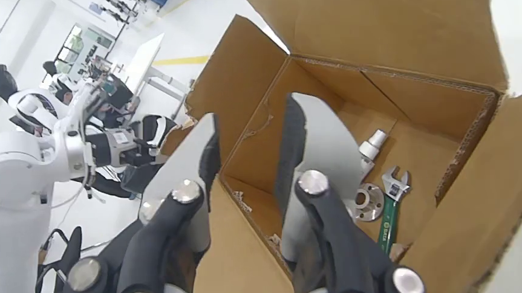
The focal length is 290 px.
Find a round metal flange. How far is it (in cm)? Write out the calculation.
Location: (368, 200)
Edges: (367, 221), (371, 183)
Apparent size = √((371 − 367)² + (221 − 183)²) = 38 px
Physical size ≈ 5.4 cm
Distance = focal length × physical size ÷ apparent size = 290 × 5.4 ÷ 38 = 41.2 cm
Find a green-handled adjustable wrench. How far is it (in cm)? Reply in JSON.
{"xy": [395, 187], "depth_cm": 39.3}
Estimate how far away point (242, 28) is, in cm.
40.0
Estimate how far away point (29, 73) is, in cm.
616.0
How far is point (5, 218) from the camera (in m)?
0.393
